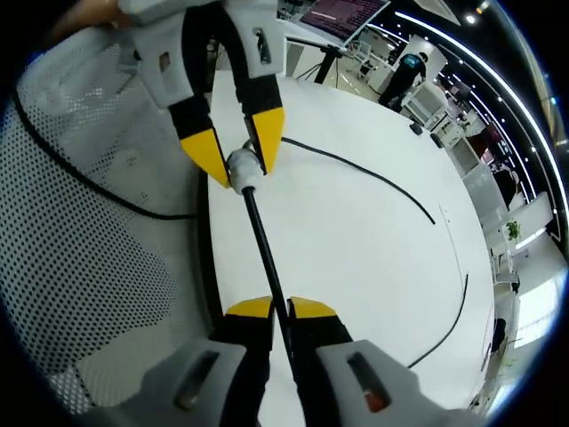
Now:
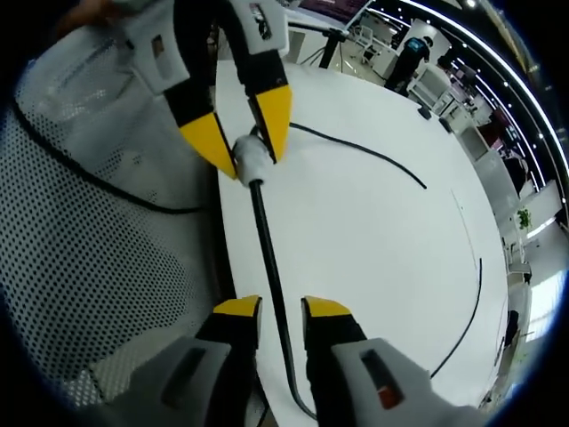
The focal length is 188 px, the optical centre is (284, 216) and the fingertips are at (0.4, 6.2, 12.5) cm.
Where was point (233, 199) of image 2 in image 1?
[222, 206]
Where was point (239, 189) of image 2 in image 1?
[231, 196]
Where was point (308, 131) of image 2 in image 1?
[298, 145]
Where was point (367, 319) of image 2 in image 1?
[351, 321]
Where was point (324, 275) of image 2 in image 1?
[309, 280]
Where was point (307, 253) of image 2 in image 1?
[292, 260]
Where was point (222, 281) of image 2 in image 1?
[207, 286]
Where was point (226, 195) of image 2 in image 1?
[214, 201]
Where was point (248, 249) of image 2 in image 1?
[234, 255]
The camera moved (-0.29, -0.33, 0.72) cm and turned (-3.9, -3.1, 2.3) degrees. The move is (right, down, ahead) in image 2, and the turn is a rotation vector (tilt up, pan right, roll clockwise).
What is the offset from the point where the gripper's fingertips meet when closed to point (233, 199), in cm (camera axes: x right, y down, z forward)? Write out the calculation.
Match in image 1: (222, 206)
Lens distortion: small
With the camera's turn undone = (222, 206) rotated by (3.9, 3.1, -2.3) degrees = (232, 196)
Disparity in y = 196 − 199 = -3 px, too small to triangulate
Estimated depth ≈ 21.2 cm
Right of the camera = (x − centre x) × depth / focal length = (233 − 284) × 21.2 / 188 = -5.8 cm
Down from the camera = (y − centre y) × depth / focal length = (199 − 216) × 21.2 / 188 = -1.9 cm
From the fingertips = (right, down, depth) − fingertips = (-5.8, -1.9, 21.2) − (0.4, 6.2, 12.5) = (-6.2, -8.1, 8.7) cm
If I closed now, would that point be between the fingertips? no
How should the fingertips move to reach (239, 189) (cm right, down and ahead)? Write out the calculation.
Match in image 1: (231, 196)
Lens distortion: small
With the camera's turn undone = (231, 196) rotated by (3.9, 3.1, -2.3) degrees = (240, 185)
Disparity in y = 185 − 189 = -4 px, too small to triangulate
Estimated depth ≈ 21.8 cm
Right of the camera = (x − centre x) × depth / focal length = (239 − 284) × 21.8 / 188 = -5.2 cm
Down from the camera = (y − centre y) × depth / focal length = (189 − 216) × 21.8 / 188 = -3.1 cm
From the fingertips = (right, down, depth) − fingertips = (-5.2, -3.1, 21.8) − (0.4, 6.2, 12.5) = (-5.6, -9.3, 9.3) cm
If I closed now, would that point be between the fingertips? no
